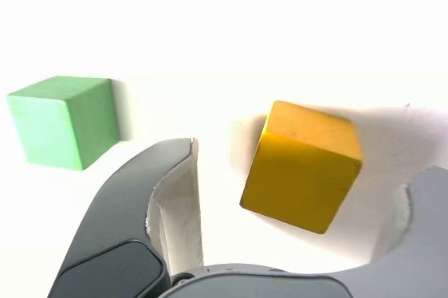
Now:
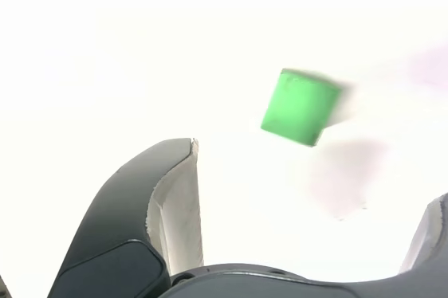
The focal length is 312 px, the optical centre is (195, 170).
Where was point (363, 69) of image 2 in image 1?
[128, 47]
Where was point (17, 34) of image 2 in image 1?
out of view
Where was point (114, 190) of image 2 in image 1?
on the gripper
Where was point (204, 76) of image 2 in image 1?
out of view
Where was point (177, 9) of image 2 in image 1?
out of view
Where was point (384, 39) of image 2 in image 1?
[128, 1]
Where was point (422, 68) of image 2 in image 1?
[190, 25]
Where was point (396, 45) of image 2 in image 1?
[145, 5]
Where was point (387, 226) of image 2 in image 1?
[252, 226]
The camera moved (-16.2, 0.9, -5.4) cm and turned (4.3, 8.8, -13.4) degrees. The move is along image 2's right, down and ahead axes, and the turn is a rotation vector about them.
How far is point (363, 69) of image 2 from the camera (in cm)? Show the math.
Same point in image 1: (128, 47)
Lens distortion: small
Without the rotation = (128, 47) rotated by (-4.3, -8.8, 13.4) degrees = (108, 51)
Shift in x = 108 - 363 = -255 px
Pixels from centre = 108 - 195 = -87 px
Depth = (focal length × move right - pixels from centre × move ahead) / shift = (312 × (-16.2) - (-87) × (-5.4)) / (-255) = (-5054.4 - 469.8) / (-255) = -5524.2 / (-255) = 21.7 cm
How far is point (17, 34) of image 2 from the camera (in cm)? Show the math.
Same point in image 1: out of view, so can't triangulate
Depth by eye ≈ 28.0 cm
